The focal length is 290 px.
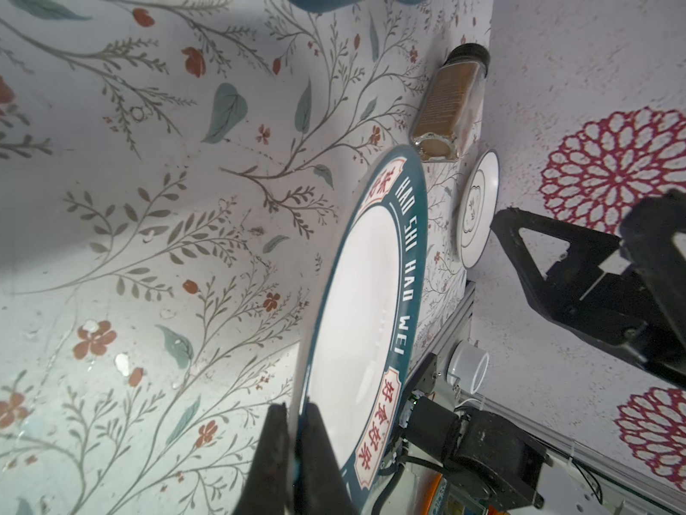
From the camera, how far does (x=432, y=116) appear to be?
299mm

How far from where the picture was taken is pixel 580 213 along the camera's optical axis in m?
0.529

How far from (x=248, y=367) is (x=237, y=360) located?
0.040 feet

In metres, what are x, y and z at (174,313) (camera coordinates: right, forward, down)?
(-0.091, 0.141, 0.028)

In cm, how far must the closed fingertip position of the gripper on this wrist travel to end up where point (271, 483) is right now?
3.3

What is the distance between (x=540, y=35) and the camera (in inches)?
18.53

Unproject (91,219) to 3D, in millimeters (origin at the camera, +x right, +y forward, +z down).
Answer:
(-106, 104, -15)

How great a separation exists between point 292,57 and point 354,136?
79mm

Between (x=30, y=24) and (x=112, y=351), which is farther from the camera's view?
(x=112, y=351)

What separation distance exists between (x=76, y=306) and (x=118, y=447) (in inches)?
3.00

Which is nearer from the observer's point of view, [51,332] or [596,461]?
[51,332]

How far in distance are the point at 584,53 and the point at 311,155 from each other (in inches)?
18.57

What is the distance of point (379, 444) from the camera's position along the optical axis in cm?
18.8

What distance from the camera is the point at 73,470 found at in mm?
115

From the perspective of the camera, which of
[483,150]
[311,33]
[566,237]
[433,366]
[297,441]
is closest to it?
[297,441]

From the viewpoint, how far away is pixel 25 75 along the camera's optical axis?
0.268ft

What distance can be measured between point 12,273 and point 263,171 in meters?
0.124

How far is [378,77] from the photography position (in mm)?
248

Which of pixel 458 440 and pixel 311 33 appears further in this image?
pixel 458 440

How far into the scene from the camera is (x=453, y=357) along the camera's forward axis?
23.65 inches

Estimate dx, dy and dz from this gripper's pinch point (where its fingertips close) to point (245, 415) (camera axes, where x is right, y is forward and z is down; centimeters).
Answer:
(-5.3, 10.5, 5.6)

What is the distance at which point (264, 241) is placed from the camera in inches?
7.16

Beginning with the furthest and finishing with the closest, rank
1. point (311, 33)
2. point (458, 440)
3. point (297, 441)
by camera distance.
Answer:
point (458, 440) → point (311, 33) → point (297, 441)

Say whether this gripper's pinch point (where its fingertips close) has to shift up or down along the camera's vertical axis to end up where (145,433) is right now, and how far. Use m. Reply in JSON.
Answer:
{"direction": "down", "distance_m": 0.040}

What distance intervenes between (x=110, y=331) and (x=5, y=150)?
78 millimetres

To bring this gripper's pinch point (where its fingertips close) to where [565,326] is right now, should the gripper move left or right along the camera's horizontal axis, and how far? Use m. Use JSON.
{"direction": "right", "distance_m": 0.170}

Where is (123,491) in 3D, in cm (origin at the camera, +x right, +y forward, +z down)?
(-11.7, 13.6, 11.8)
